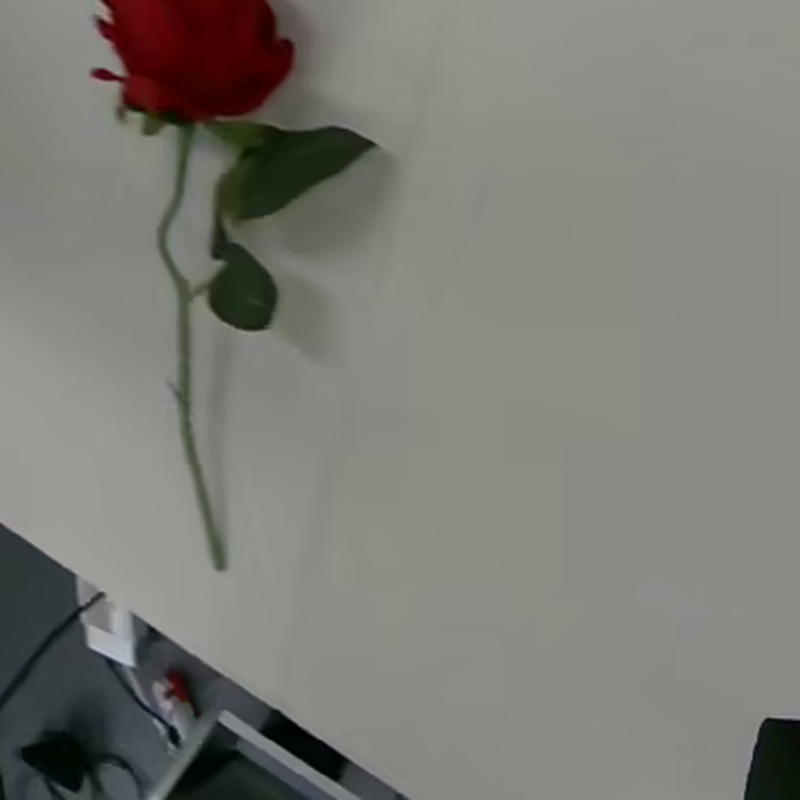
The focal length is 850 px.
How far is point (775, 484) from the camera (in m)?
0.310
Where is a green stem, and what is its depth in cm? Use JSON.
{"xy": [183, 295], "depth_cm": 43.0}
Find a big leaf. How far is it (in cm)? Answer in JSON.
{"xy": [278, 170], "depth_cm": 34.4}
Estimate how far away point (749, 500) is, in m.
0.316
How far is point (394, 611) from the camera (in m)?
0.415
